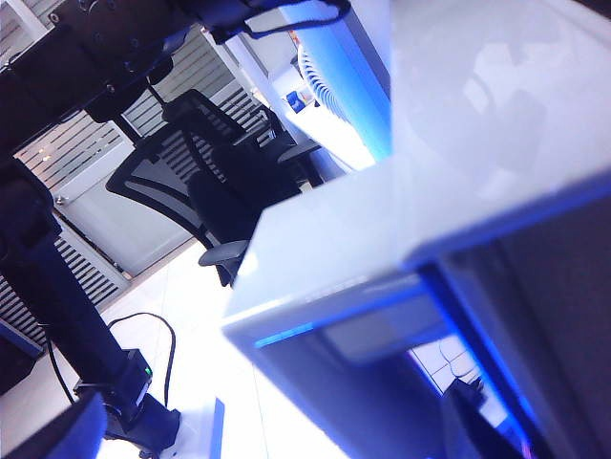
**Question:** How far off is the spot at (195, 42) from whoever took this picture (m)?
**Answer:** Around 2.89 meters.

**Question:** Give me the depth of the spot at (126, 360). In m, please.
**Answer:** Around 0.53 meters.

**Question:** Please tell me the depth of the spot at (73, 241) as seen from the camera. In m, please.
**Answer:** Approximately 3.16 meters.

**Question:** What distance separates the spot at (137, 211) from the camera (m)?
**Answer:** About 3.19 meters.

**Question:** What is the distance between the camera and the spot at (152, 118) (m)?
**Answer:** 2.85 meters or so.

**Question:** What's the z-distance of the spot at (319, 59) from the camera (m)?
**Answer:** The depth is 0.48 meters.

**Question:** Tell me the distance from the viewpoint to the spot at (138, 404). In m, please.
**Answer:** About 0.54 meters from the camera.

